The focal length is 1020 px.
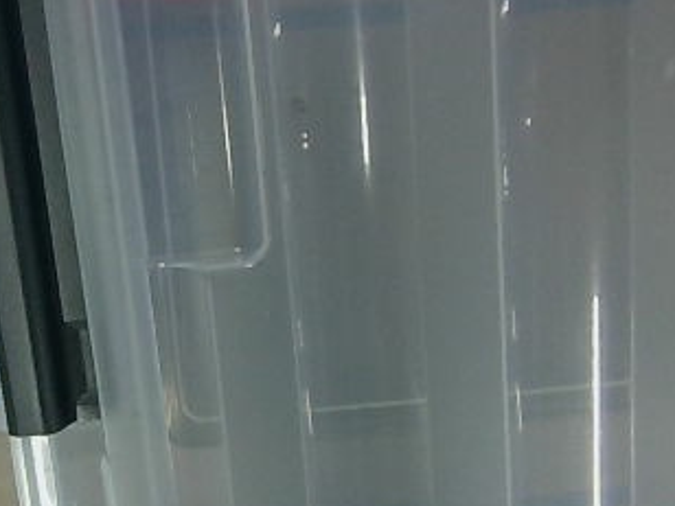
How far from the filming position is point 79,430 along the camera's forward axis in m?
0.294

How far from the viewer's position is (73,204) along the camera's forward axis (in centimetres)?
27.8

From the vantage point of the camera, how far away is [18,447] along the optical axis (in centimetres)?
28.9

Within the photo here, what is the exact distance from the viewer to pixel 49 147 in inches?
10.80

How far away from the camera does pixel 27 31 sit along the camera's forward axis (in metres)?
0.268

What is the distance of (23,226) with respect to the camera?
27.3 centimetres
